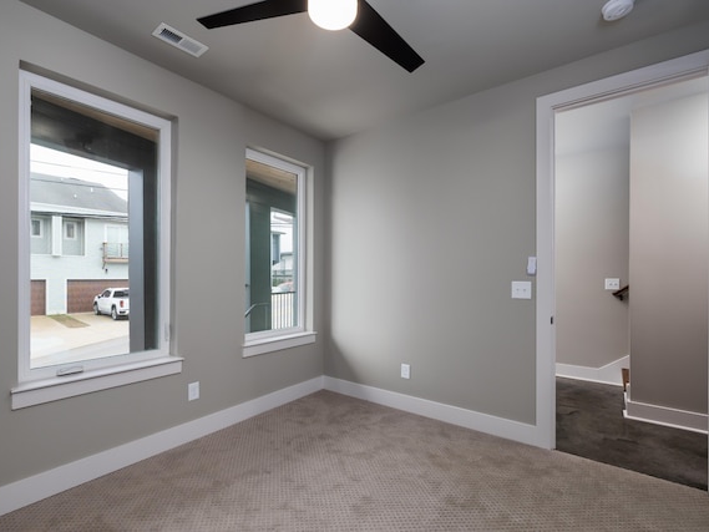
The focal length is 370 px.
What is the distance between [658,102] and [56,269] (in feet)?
15.3

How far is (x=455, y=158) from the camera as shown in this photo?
9.84 ft

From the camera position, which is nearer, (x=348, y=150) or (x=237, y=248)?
(x=237, y=248)

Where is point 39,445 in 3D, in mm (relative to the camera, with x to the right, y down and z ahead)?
(-1667, 948, 1869)

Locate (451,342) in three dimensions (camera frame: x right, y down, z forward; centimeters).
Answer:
(78, 62, 301)

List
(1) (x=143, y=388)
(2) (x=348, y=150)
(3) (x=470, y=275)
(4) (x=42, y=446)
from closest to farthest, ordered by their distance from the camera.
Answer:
1. (4) (x=42, y=446)
2. (1) (x=143, y=388)
3. (3) (x=470, y=275)
4. (2) (x=348, y=150)

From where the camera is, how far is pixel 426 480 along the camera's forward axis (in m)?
2.14

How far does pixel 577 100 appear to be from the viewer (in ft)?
8.09

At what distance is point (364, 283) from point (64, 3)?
279cm

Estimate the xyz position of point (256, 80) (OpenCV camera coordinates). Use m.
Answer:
(-0.71, -1.33, 2.59)

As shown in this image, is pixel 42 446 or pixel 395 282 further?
pixel 395 282

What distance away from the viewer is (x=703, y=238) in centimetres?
303

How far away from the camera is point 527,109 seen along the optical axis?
2.66 m

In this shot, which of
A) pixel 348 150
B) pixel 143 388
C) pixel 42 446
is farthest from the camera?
pixel 348 150

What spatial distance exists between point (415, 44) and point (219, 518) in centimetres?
280

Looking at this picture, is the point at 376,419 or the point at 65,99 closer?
the point at 65,99

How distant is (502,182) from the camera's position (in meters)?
2.78

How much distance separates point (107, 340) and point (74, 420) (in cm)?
48

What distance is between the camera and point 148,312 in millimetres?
2490

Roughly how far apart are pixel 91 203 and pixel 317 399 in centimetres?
244

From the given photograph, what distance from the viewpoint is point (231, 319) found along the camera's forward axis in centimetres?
288

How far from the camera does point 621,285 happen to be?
13.9 ft

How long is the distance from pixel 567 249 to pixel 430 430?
9.74ft
